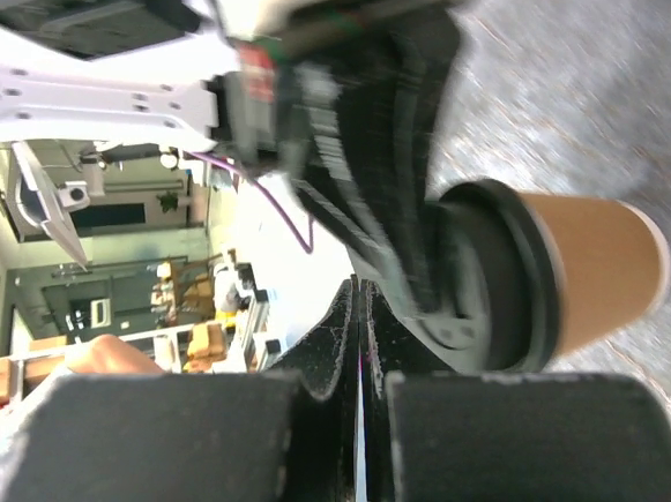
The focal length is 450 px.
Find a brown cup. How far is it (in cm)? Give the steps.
Pixel: (609, 251)
Endpoints: (590, 199), (619, 327)
Apparent span = √((619 − 590)² + (327 − 199)²) = 131 px
Physical span ≈ 5.7 cm
Depth = focal length × physical span / apparent span = 450 × 5.7 / 131 = 19.6 cm
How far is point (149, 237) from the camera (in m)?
4.828
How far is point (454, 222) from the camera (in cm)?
17.2
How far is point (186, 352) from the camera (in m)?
3.630
